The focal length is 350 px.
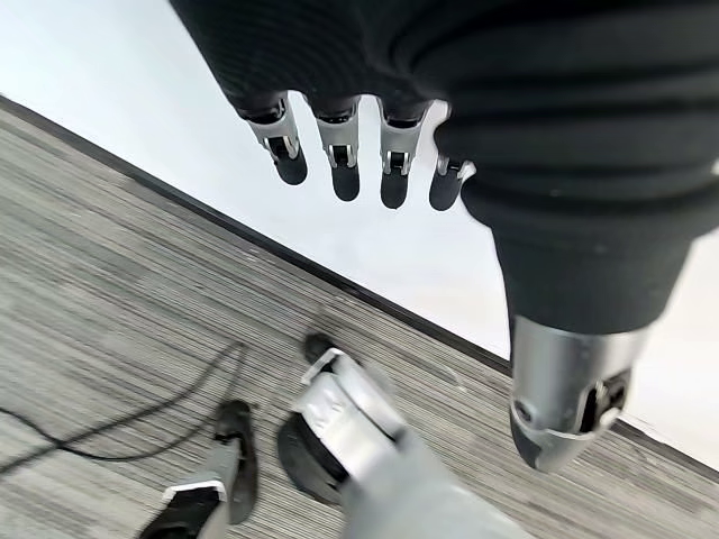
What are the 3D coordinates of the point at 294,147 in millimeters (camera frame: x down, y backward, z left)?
(-64, -157, 33)

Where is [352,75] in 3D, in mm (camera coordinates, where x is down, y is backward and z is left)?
(-46, -75, 3)

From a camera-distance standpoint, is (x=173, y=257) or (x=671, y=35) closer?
(x=671, y=35)

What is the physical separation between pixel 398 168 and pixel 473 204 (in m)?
0.115

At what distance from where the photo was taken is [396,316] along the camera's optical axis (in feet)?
2.163

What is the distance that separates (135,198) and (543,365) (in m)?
0.706

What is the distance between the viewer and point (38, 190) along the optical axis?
22.70 inches

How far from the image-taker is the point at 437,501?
0.259 metres

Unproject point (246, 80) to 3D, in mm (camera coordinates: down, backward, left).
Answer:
(-51, -85, 29)

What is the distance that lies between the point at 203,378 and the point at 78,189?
0.381 meters

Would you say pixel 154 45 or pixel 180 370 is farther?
pixel 180 370

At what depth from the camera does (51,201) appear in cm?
58.0

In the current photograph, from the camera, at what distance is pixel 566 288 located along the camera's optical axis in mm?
62

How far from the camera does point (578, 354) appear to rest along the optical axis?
69mm

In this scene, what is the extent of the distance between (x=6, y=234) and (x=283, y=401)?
529 mm

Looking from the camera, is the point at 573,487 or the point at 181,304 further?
the point at 573,487

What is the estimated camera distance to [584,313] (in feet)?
0.209

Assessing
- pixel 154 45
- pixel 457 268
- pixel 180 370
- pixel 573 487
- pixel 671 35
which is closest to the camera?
pixel 671 35

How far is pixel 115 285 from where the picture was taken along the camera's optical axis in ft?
1.951

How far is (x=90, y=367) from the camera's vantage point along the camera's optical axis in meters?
0.587

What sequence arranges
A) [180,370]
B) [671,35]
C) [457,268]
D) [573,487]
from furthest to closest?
[573,487] > [180,370] > [457,268] > [671,35]

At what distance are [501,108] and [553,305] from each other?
0.036 meters
